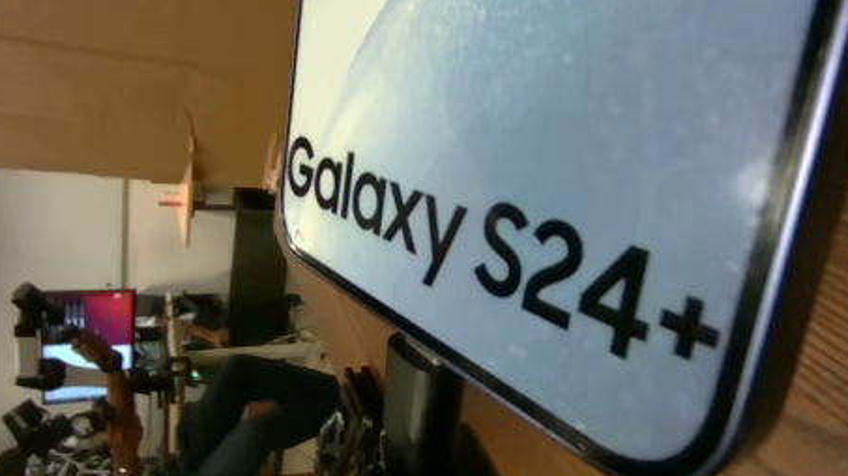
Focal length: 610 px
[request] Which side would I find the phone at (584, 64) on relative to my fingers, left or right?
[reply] Easy: right.
